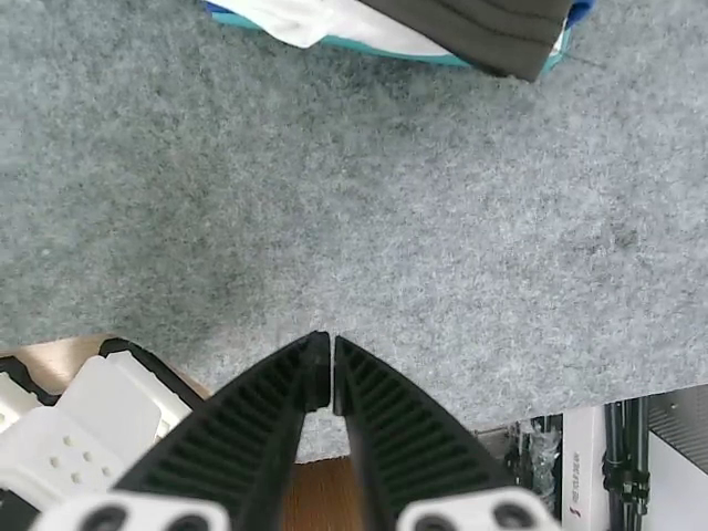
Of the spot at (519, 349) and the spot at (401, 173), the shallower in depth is the spot at (401, 173).
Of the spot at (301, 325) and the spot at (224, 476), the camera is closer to the spot at (224, 476).
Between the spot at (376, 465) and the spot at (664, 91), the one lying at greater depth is the spot at (664, 91).
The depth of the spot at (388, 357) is 0.267 meters.
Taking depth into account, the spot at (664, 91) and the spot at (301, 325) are 0.214 meters apart.
